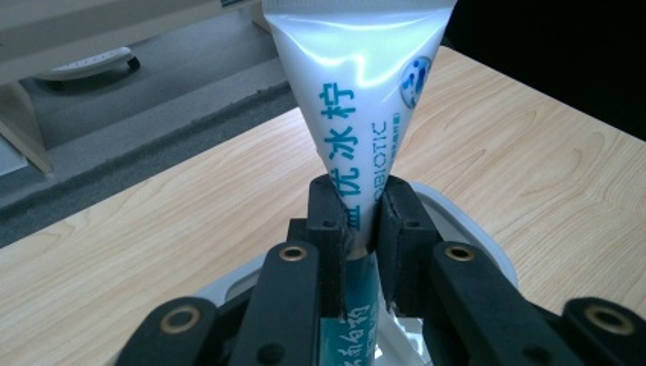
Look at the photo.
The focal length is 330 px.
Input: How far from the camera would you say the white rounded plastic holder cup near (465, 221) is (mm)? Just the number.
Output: 154
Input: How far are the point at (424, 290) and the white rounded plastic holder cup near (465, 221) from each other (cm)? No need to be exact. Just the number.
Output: 8
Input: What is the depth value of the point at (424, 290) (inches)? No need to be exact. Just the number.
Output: 3
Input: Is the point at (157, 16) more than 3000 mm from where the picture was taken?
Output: No
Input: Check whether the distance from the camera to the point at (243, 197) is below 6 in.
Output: No
